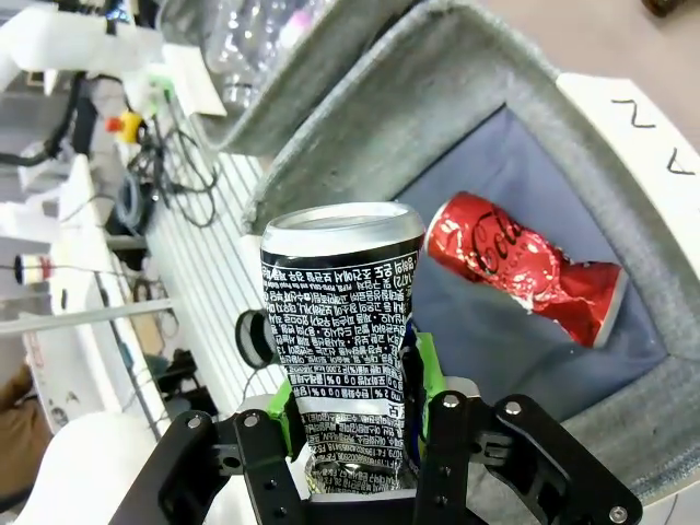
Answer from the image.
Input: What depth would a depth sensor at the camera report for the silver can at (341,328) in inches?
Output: It's roughly 4 inches from the lens.
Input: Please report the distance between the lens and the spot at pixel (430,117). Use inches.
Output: Roughly 11 inches.
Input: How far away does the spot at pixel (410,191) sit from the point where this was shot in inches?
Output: The depth is 12 inches.
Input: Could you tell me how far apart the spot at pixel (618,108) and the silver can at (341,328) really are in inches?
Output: Roughly 7 inches in a straight line.
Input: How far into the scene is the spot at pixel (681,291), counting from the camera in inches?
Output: Maybe 7 inches.
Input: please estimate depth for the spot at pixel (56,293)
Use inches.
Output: Estimated at 40 inches.
